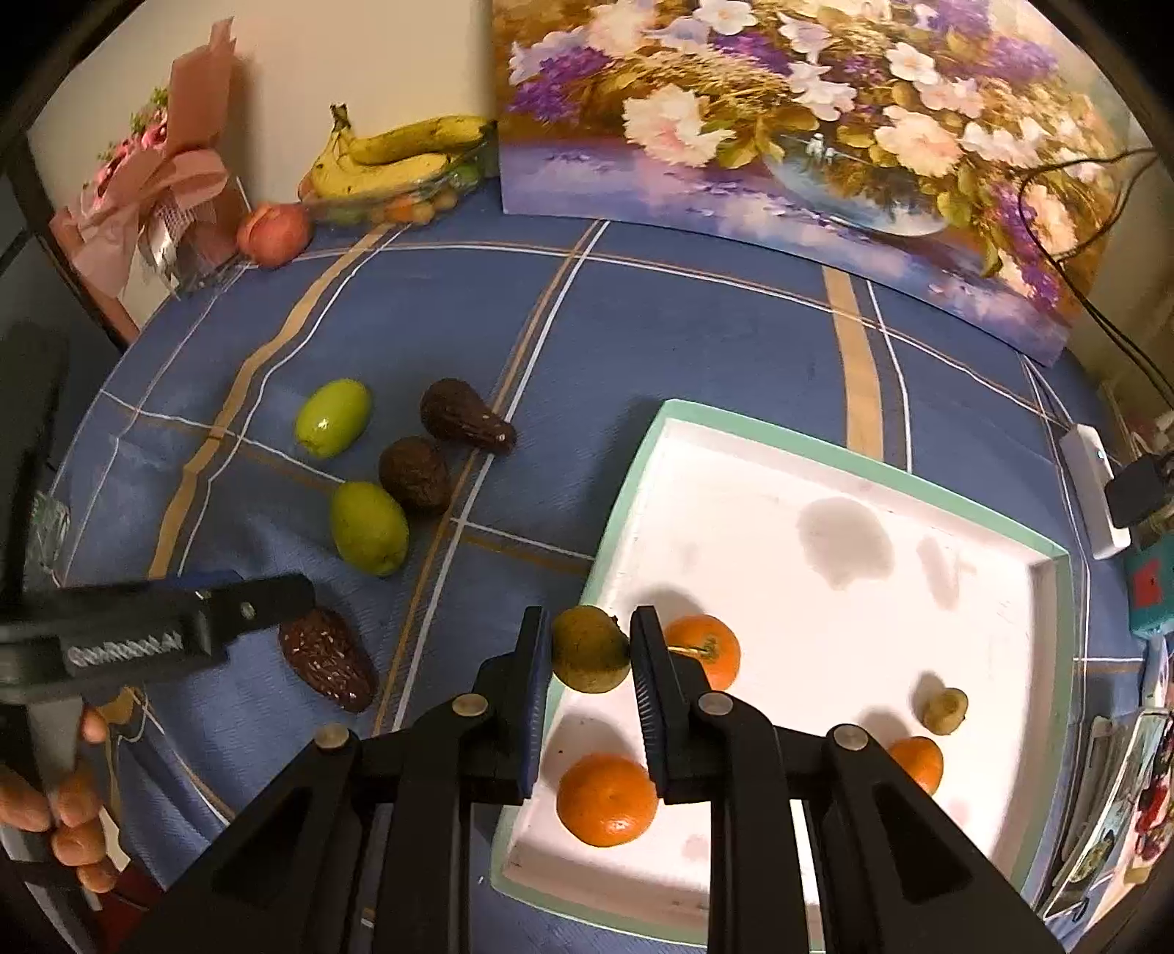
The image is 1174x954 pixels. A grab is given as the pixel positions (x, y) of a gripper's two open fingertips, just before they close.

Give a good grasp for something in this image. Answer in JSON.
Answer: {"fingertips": [[301, 473], [377, 379]]}

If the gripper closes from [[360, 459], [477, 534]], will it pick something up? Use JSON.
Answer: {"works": true}

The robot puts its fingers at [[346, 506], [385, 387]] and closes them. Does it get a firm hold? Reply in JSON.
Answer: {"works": false, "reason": "finger_hits_object"}

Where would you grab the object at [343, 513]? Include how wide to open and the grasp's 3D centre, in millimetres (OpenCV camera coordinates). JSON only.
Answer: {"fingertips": [[353, 478], [440, 540]], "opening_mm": 68, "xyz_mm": [-98, 2, 214]}

